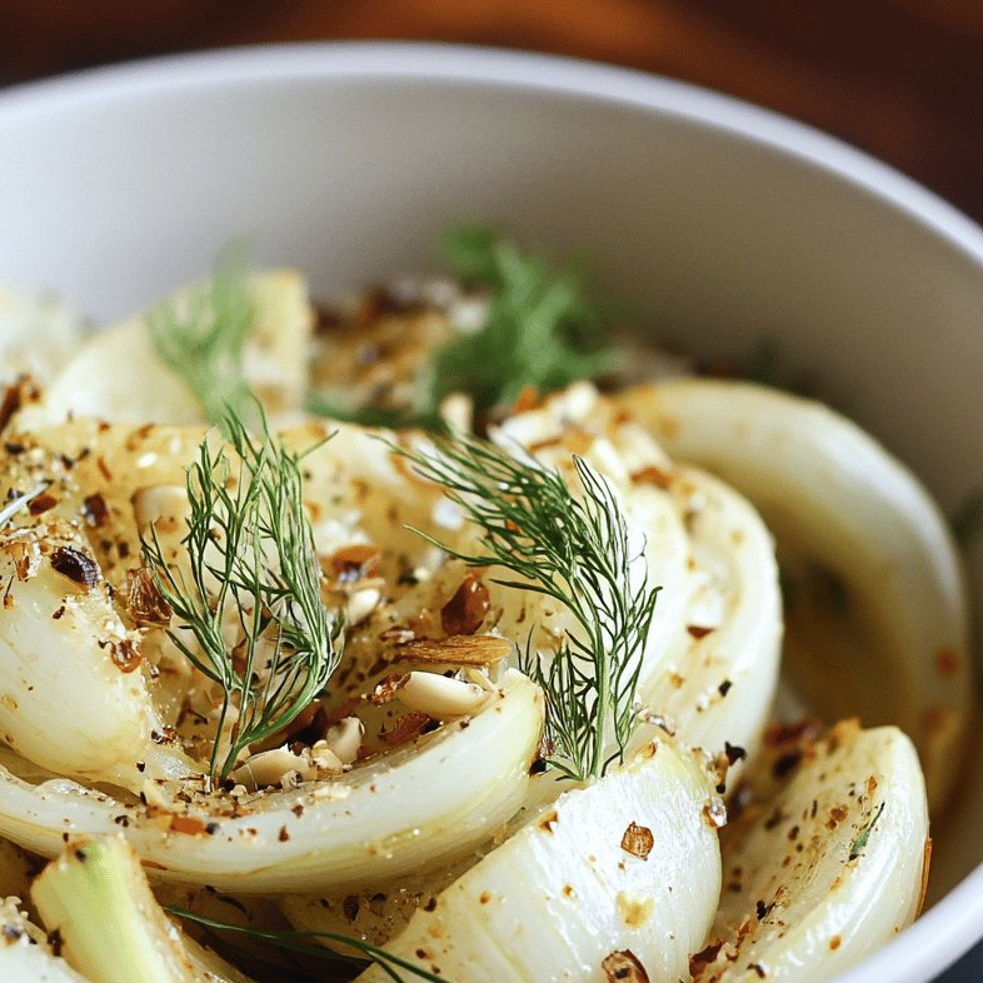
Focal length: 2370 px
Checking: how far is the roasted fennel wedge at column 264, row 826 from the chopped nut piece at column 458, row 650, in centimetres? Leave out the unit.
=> 3.3
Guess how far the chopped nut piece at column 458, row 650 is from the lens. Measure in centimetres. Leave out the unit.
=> 28.0
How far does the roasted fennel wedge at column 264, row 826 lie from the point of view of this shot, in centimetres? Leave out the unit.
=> 26.6
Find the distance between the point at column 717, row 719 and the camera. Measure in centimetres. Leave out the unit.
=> 29.6
